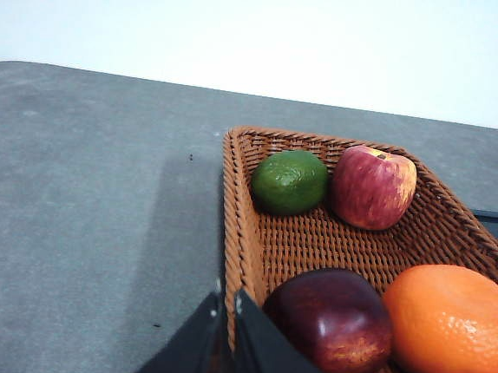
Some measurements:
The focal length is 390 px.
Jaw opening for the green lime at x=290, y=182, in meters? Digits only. 0.070
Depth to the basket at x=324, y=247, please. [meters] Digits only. 0.338
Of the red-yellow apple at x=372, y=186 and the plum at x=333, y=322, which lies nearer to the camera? plum
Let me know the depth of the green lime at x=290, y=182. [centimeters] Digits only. 33.5
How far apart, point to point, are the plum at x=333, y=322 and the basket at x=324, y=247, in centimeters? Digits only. 15.0
